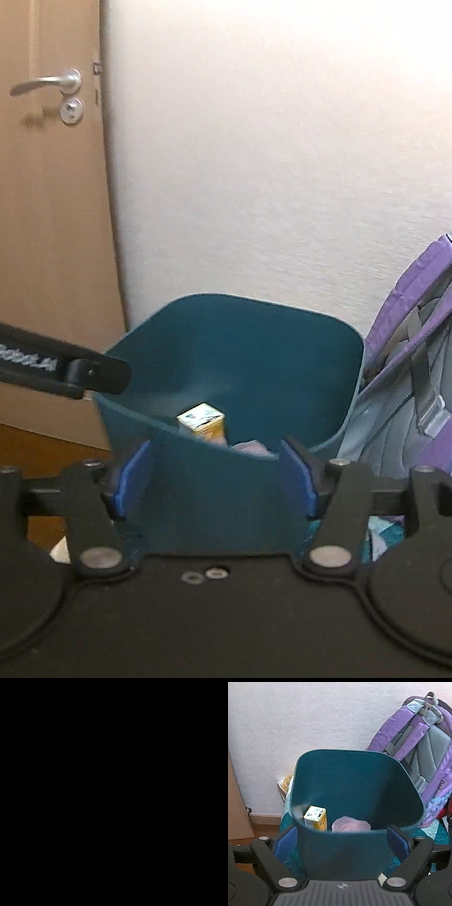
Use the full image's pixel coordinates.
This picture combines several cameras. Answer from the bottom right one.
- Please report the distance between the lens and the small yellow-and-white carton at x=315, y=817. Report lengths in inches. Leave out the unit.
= 17.8
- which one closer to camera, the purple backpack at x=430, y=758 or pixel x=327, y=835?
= pixel x=327, y=835
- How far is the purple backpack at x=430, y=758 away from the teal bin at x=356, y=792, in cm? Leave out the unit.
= 21.7
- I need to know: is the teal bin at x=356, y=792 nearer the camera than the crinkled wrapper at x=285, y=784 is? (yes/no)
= Yes.
